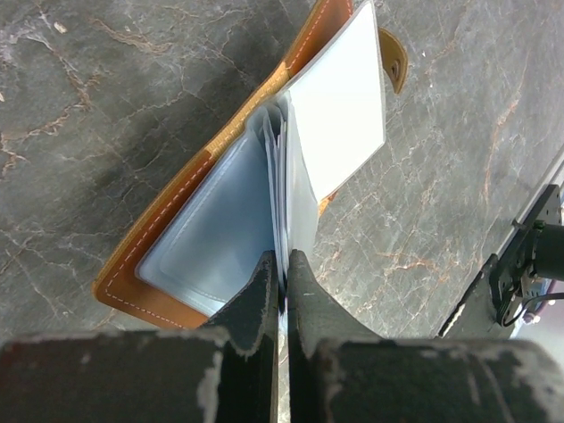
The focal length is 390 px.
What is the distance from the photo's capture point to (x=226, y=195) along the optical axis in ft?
0.444

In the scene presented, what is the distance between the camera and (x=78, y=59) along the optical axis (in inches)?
5.44

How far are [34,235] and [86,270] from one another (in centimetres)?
2.2

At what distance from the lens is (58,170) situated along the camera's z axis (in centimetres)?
13.7

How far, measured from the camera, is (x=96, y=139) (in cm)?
14.5

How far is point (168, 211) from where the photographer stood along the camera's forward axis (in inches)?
5.04

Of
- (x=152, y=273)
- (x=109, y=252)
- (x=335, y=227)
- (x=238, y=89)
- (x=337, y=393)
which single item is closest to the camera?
(x=337, y=393)

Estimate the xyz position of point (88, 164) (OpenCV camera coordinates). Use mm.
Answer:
(-72, -17, 144)

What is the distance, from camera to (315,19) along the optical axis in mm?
146

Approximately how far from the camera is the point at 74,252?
5.65 inches

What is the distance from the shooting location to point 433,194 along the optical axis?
0.996 ft

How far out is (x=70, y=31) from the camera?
0.446ft

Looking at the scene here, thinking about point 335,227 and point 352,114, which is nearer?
point 352,114

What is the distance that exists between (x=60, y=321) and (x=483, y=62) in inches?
14.55

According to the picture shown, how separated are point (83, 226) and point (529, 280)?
1.520 ft

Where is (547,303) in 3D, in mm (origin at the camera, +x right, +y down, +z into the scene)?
(368, 128, 523)

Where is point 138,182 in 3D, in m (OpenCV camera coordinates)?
(-0.057, -0.012, 0.156)

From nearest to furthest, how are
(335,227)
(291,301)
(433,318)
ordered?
1. (291,301)
2. (335,227)
3. (433,318)

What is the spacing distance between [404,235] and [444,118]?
10.2cm

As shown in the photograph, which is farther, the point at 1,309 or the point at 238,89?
the point at 238,89

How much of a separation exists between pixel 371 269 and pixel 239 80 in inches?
5.95

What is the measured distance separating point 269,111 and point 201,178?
0.033m

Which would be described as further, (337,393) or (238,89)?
(238,89)
